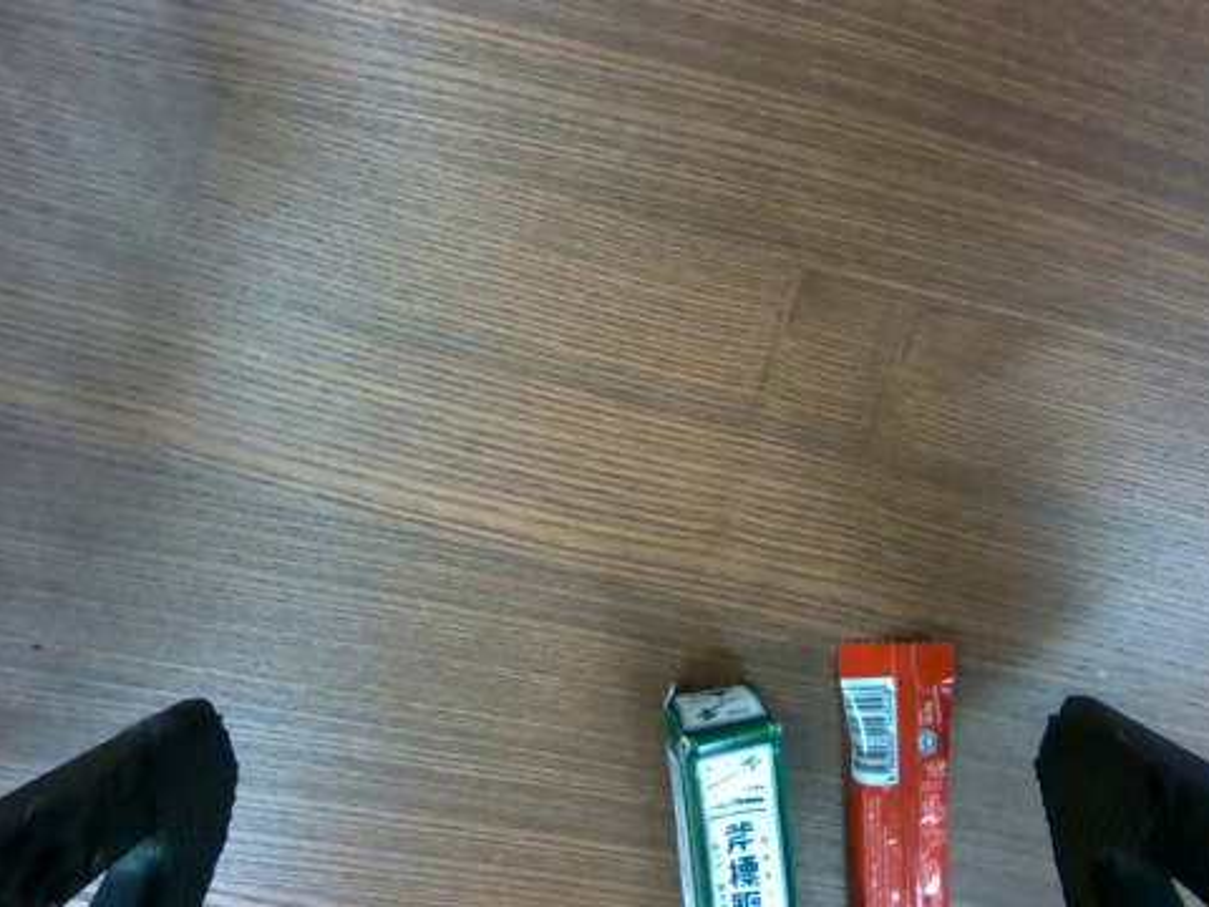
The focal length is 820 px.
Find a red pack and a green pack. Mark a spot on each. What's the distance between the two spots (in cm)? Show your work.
Red pack: pixel (892, 782), depth: about 24.7 cm
Green pack: pixel (721, 807), depth: about 22.4 cm
Offset in the image plane: about 5.4 cm
Depth offset = 24.7 - 22.4 = 2.3 cm
Total distance = sqrt(offset in the image plane^2 + depth offset^2) = sqrt(5.4^2 + 2.3^2) = 5.9 cm
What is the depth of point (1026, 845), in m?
0.266
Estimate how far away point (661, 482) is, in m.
0.240
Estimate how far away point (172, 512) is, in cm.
22.6
